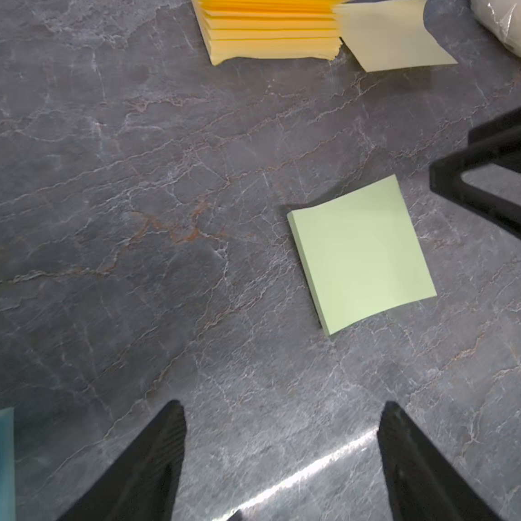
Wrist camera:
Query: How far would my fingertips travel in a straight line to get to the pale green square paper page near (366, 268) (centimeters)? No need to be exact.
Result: 13
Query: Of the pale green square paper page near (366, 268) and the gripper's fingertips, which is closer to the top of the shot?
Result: the pale green square paper page near (366, 268)
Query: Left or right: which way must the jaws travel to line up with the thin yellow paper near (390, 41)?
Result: right
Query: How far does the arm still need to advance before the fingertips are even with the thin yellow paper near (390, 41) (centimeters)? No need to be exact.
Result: 24
